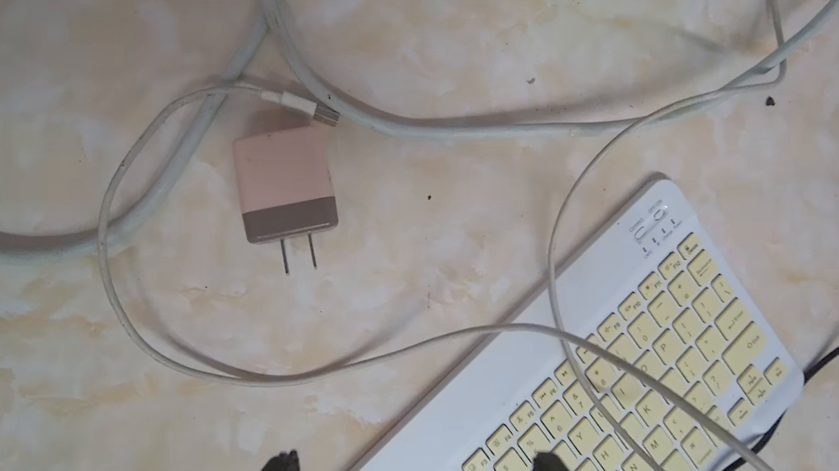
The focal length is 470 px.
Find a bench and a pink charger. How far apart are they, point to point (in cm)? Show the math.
Bench: pixel (25, 399), depth ≈ 20.8 cm
Pink charger: pixel (287, 182), depth ≈ 20.6 cm
Gap across the image ≈ 14.9 cm
Depth gap = 20.8 − 20.6 = 0.2 cm
Total distance = √(gap across the image² + depth gap²) = √(14.9² + 0.2²) = 14.9 cm
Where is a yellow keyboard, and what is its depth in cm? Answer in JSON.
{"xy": [565, 422], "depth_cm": 24.9}
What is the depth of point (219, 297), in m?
0.22
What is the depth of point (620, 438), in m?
0.26
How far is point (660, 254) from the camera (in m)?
0.26
